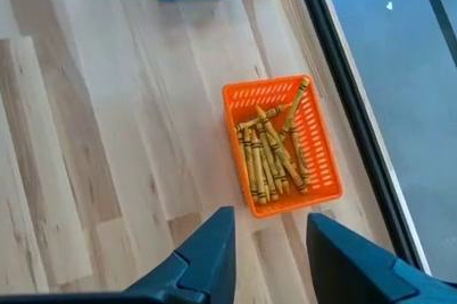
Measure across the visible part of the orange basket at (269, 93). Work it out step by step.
True size ≈ 11.8 cm
Opposite edges: (233, 154), (326, 130)
Size in the image = √((326 - 233)² + (154 - 130)²) = 96 px
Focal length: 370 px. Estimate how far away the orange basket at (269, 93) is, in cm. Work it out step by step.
Distance from the camera = focal length × true size / size in the image = 370 × 11.8 / 96 = 45.5 cm
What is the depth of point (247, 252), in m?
0.439
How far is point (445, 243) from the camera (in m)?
1.572
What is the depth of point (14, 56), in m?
0.409
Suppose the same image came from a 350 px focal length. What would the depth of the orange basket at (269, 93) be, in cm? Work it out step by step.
Distance from the camera = focal length × true size / size in the image = 350 × 11.8 / 96 = 43.0 cm
